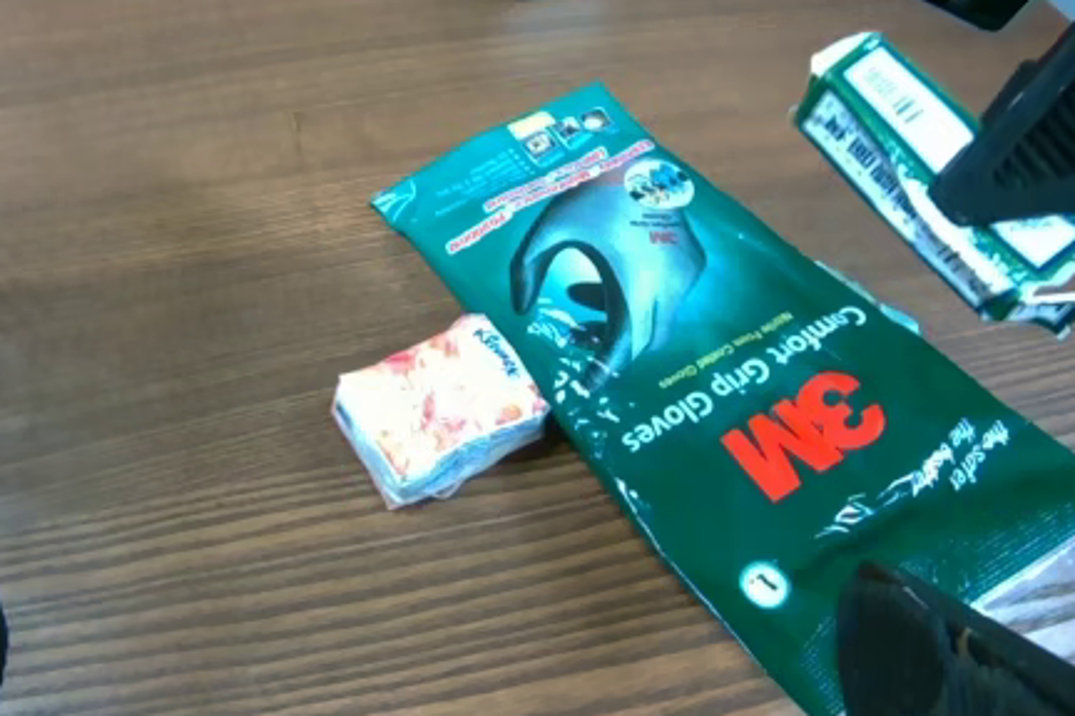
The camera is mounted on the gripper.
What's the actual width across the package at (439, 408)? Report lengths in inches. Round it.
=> Maybe 3 inches.
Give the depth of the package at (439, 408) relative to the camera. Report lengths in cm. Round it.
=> Approximately 31 centimetres.
